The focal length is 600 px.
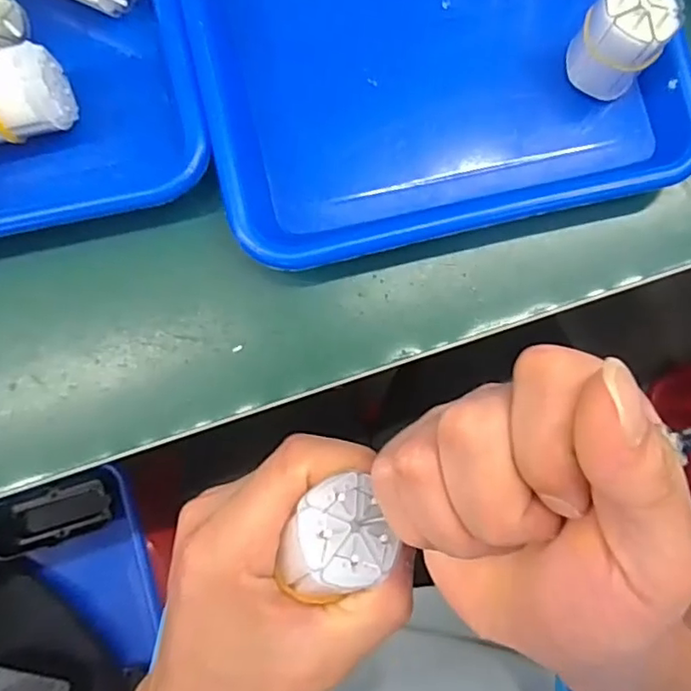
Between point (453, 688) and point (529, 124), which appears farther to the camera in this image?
point (453, 688)

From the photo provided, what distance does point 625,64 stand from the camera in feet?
0.855

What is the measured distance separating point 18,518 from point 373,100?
0.549 m

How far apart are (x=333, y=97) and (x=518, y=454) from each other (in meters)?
0.253

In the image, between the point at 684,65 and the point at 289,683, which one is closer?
the point at 289,683

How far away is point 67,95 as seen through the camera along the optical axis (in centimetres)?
31.7

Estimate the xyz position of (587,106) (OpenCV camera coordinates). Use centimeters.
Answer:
(14.1, -13.8, 31.1)

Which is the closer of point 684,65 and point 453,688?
point 684,65

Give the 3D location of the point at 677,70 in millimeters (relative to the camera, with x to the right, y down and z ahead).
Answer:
(175, -145, 274)

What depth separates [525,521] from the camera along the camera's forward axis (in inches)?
6.23

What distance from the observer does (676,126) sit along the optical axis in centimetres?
27.9

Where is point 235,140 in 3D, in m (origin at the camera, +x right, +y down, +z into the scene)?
(-0.049, -0.103, 0.302)

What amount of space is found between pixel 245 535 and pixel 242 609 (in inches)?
0.94

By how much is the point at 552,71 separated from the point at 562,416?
0.264 m

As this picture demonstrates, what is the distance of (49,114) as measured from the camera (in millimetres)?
301

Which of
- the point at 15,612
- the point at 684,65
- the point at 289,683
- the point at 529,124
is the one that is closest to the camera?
the point at 289,683

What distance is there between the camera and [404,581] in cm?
22.4

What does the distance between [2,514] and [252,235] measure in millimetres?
501

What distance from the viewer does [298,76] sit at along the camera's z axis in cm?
32.8

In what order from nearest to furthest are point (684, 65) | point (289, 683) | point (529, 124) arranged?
point (289, 683), point (684, 65), point (529, 124)

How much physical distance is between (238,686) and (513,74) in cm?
32.6

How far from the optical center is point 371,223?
30.5 cm

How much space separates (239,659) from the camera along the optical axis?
0.217 metres
